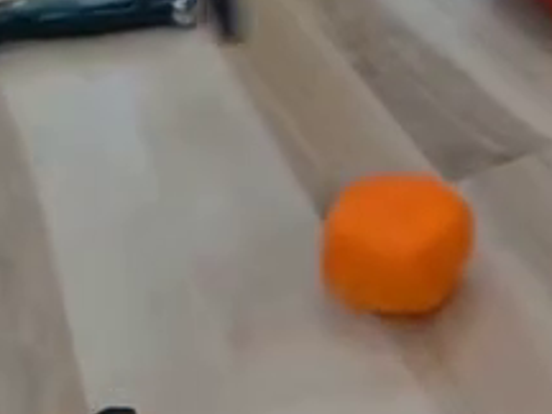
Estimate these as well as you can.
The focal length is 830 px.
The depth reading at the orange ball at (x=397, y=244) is 21.8 cm.
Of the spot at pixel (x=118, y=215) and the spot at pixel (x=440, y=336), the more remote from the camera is the spot at pixel (x=118, y=215).
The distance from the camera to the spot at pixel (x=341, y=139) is 30.5 cm.
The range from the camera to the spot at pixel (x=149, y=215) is 29.0 cm.
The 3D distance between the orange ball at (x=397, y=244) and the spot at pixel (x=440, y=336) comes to 3.3 cm.
